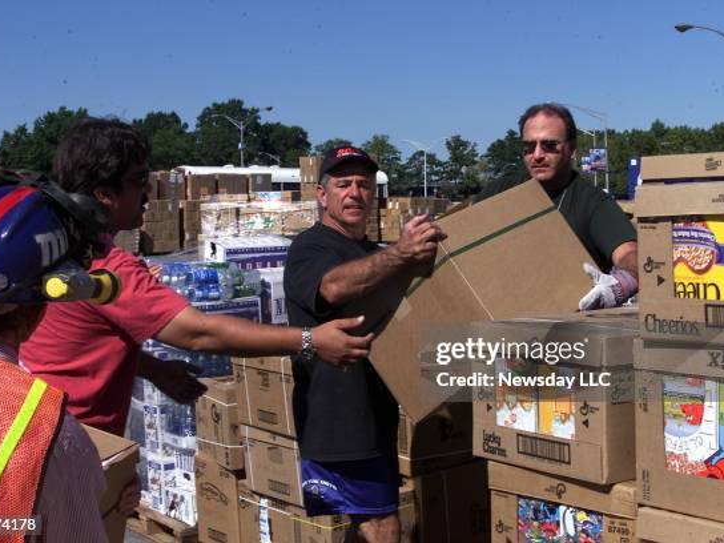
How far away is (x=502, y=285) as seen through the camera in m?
3.19

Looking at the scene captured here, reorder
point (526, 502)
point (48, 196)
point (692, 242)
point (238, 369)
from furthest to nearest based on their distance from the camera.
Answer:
point (238, 369), point (526, 502), point (692, 242), point (48, 196)

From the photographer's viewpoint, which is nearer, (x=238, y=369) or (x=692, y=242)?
(x=692, y=242)

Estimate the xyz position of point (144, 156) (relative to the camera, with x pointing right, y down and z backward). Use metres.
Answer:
(-0.69, -0.36, -2.91)

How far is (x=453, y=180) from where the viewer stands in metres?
75.7

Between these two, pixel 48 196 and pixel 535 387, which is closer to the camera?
pixel 48 196

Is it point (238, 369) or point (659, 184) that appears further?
point (238, 369)

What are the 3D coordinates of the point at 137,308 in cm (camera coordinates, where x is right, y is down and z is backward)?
(-64, 10, -262)

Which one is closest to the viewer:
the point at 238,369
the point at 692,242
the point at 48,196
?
the point at 48,196

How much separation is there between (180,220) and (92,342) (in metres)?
27.0

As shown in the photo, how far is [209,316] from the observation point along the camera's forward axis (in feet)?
8.69

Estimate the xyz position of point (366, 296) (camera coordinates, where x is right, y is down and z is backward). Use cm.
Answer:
(2, 8, -316)

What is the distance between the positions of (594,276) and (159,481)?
3.65 meters

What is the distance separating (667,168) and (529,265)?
67 centimetres

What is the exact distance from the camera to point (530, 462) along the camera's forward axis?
3.09m

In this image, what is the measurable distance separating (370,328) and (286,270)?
0.50 meters

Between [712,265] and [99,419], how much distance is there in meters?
1.83

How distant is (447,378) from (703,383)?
3.00 feet

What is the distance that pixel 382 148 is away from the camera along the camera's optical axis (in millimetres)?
77100

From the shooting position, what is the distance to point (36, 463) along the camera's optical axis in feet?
4.73

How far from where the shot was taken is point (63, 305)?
107 inches

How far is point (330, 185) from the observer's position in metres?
3.57

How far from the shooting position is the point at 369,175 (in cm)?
359
